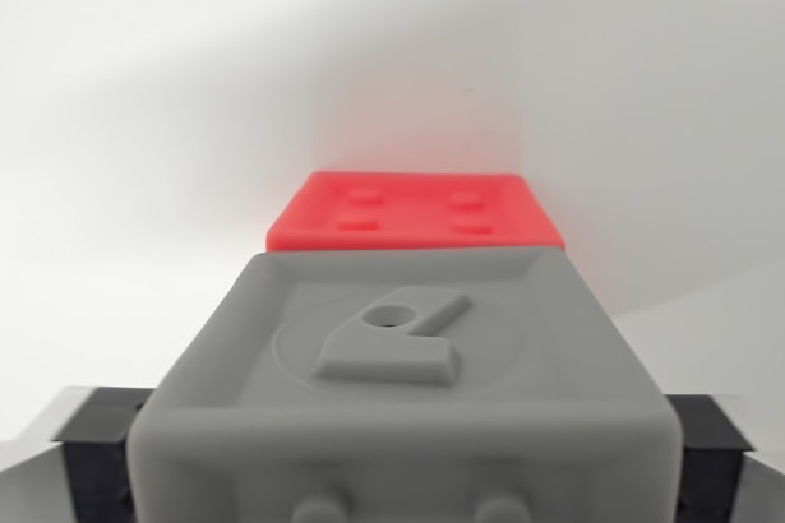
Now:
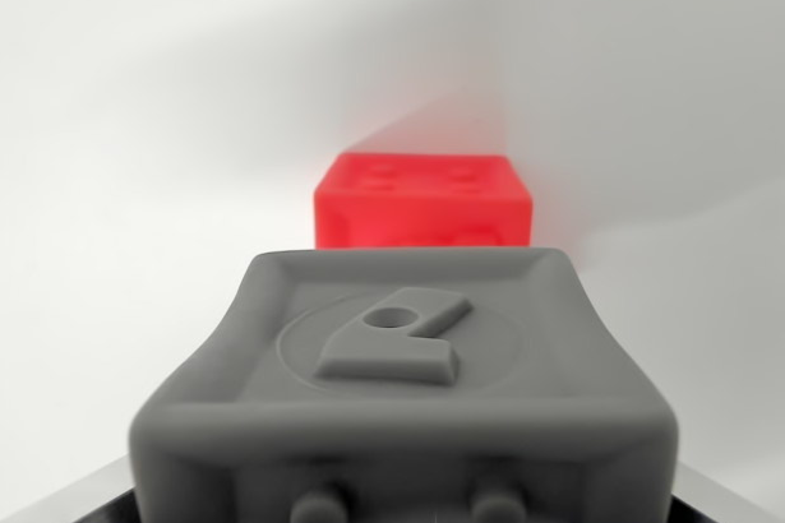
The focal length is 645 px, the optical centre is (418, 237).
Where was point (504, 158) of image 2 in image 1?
[518, 178]
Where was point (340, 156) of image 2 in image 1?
[312, 175]
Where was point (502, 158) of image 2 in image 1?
[515, 178]
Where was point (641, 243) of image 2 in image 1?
[683, 278]
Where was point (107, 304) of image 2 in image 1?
[32, 356]
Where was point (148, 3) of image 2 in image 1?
out of view
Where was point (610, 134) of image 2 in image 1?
[647, 147]
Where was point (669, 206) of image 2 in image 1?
[718, 234]
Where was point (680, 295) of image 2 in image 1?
[731, 341]
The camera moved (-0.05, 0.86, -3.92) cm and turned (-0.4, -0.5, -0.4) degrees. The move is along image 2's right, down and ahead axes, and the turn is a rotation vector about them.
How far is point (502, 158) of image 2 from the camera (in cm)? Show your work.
Match in image 1: (515, 178)
Lens distortion: small
Corrected for the turn = (515, 178) rotated by (0.4, 0.5, 0.4) degrees = (521, 174)
Parallax in x = 521 - 502 = 19 px
Pixels from centre = 521 - 418 = 103 px
Depth = (focal length × move right - pixels from centre × move ahead) / parallax = (645 × (-0.05) - 103 × (-3.92)) / 19 = (-32.25 - (-403.76)) / 19 = 371.51 / 19 = 19.6 cm
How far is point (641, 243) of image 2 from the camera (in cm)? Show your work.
Match in image 1: (683, 278)
Lens distortion: small
Corrected for the turn = (683, 278) rotated by (0.4, 0.5, 0.4) degrees = (689, 275)
Parallax in x = 689 - 641 = 48 px
Pixels from centre = 689 - 418 = 271 px
Depth = (focal length × move right - pixels from centre × move ahead) / parallax = (645 × (-0.05) - 271 × (-3.92)) / 48 = (-32.25 - (-1062.32)) / 48 = 1030.07 / 48 = 21.5 cm
